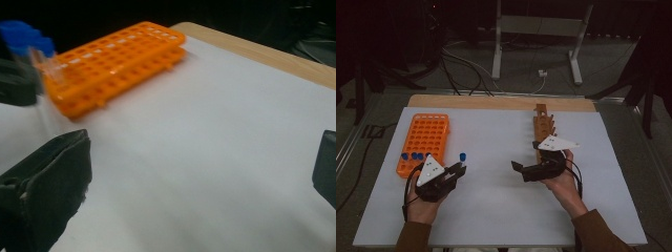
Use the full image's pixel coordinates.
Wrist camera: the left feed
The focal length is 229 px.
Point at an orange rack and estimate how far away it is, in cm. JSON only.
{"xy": [113, 58], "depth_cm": 37.0}
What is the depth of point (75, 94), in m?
0.309
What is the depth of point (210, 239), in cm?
20.3
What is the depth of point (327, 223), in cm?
20.3
